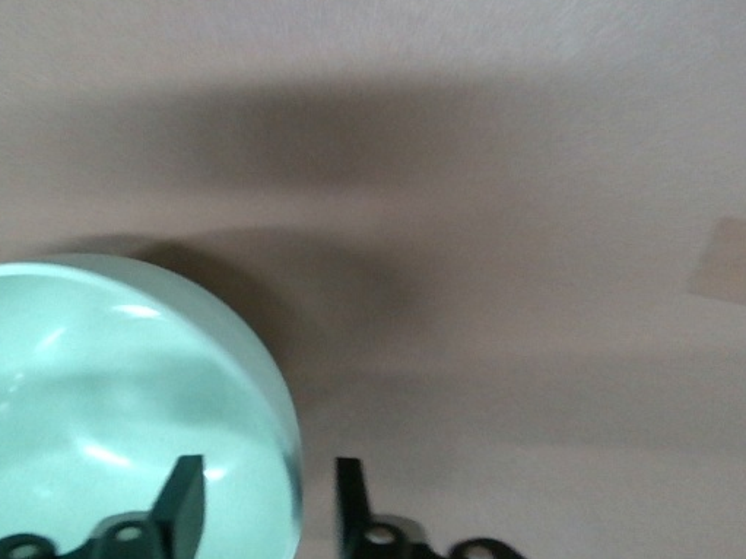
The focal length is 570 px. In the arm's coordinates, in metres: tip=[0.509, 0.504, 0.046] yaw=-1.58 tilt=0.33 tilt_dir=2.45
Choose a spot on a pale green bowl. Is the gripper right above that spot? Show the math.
Pale green bowl: pixel (47, 387)
Spot straight below the gripper: (306, 397)
Error right in the image ≈ -0.098 m
Error up in the image ≈ 0.002 m
Image right, in the arm's axes = (cos(yaw), sin(yaw)) = (cos(-1.58), sin(-1.58)) = (-0.009, -1.000)
Image up, in the arm's axes = (-sin(yaw), cos(yaw)) = (1.000, -0.009)
Move = error right × image right + error up × image up = -0.098 × (-0.009, -1.000) + 0.002 × (1.000, -0.009) = (0.003, 0.098) m
Goal = tip + move = (0.509, 0.504) + (0.003, 0.098) = (0.512, 0.602) m
Length of the move = √(0.003² + 0.098²) = 0.098 m
Lined up (within 0.02 m)? 0.098 ≥ 0.02, so no
